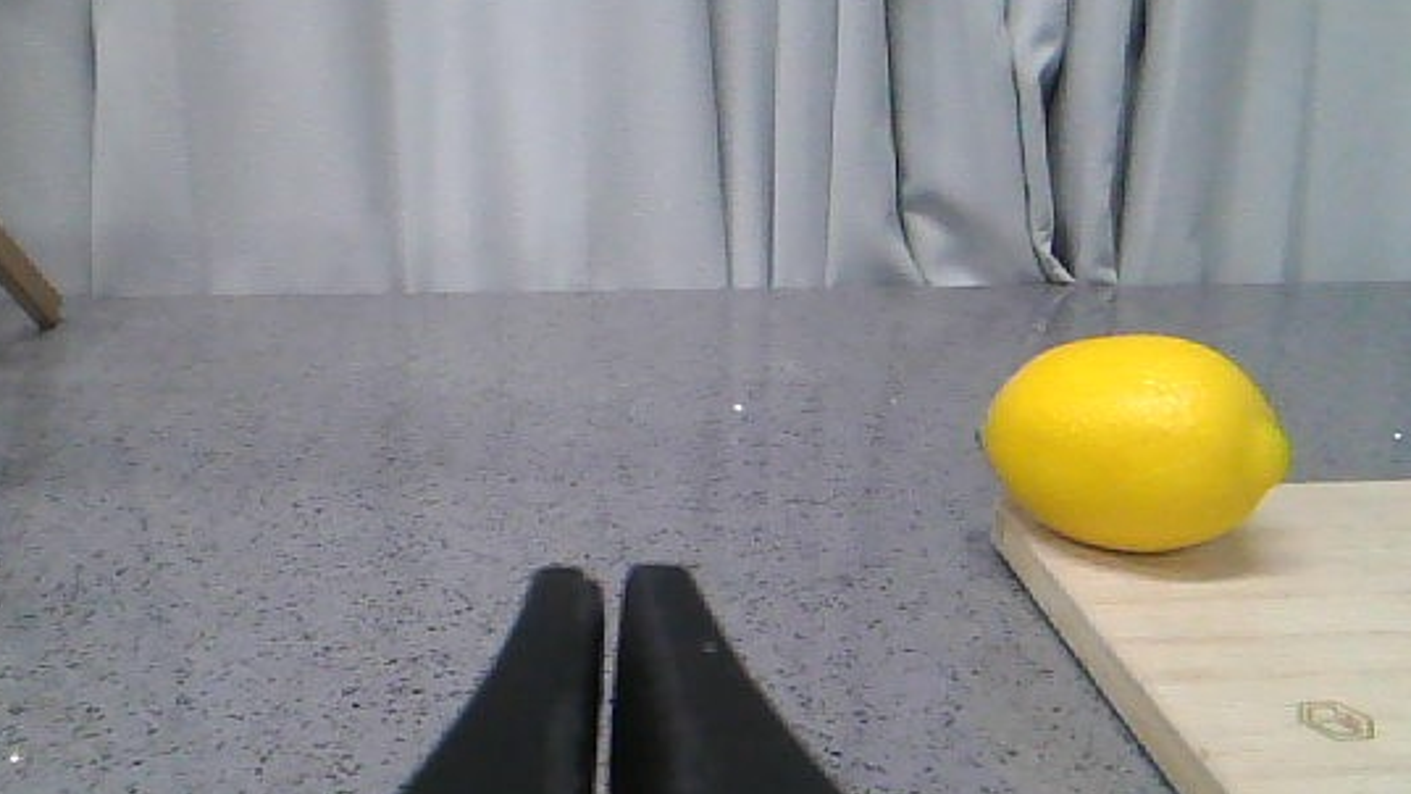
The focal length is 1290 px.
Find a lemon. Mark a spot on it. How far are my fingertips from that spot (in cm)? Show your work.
Where the fingertips would meet: at (609, 657), depth ≈ 11.6 cm
Lemon: at (1133, 440), depth ≈ 37.9 cm
Ahead = object depth - fingertip depth = 37.9 - 11.6 = 26.3 cm
Right of the fingertips ≈ 15.2 cm
Down from the fingertips ≈ 1.1 cm
Total distance = sqrt(ahead^2 + right^2 + down^2) = sqrt(26.3^2 + 15.2^2 + 1.1^2) = 30.4 cm
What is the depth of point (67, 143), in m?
0.745
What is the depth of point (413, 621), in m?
0.408
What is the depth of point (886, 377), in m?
0.628
